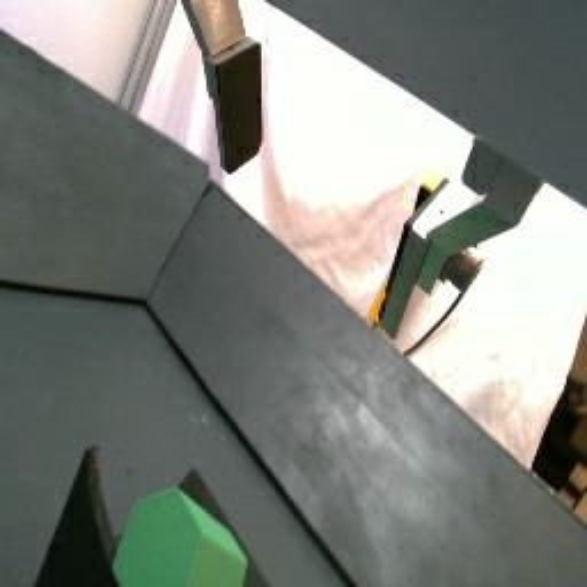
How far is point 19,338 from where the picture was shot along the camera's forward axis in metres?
0.33

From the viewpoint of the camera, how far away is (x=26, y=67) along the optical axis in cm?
39.6

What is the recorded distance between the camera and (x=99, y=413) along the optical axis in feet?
1.04

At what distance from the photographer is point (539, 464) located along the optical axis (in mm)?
3731

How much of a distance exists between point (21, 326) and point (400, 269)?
36.4cm

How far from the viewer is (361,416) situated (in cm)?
41.7

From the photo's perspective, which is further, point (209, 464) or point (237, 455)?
point (237, 455)

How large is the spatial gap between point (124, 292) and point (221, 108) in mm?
397

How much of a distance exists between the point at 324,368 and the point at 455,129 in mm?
352

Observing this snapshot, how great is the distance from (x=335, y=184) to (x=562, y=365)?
37.9cm

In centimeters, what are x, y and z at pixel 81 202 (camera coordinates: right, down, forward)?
(-25.0, -8.5, 43.3)

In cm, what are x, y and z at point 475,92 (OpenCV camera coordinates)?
(3.6, -2.9, 6.7)

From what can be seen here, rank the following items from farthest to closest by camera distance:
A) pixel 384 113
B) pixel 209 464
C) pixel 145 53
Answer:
pixel 145 53 → pixel 384 113 → pixel 209 464

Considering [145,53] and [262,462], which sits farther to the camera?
[145,53]

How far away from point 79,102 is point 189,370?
0.29 m

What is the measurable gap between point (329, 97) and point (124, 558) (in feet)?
2.04

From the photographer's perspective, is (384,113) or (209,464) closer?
(209,464)

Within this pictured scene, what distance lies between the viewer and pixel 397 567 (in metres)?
0.34

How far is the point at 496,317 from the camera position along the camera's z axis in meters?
0.45

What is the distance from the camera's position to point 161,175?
0.55 metres

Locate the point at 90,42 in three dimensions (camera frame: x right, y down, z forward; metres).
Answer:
(-0.442, -0.429, 0.801)

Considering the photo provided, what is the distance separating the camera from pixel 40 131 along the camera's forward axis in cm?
40.0

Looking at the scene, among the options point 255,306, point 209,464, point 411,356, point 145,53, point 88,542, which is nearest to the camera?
point 88,542
